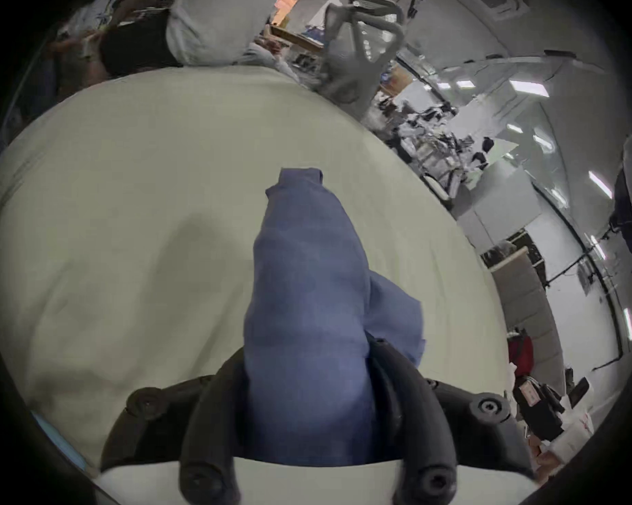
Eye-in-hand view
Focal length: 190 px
1. Estimate depth: pixel (192,223).
Pixel (192,223) has a depth from the camera of 15 cm.
2. what is distance between pixel (192,223) and pixel (397,267)
Measured in 3D, the distance from pixel (192,223) to pixel (397,267) is 28 cm.
3. In terms of distance to the camera, which is greater: pixel (290,86) or pixel (397,267)?
Looking at pixel (290,86) and pixel (397,267), the one further back is pixel (290,86).
4. Give the depth of pixel (479,162) relative to the camera.
The depth of pixel (479,162) is 193 cm.
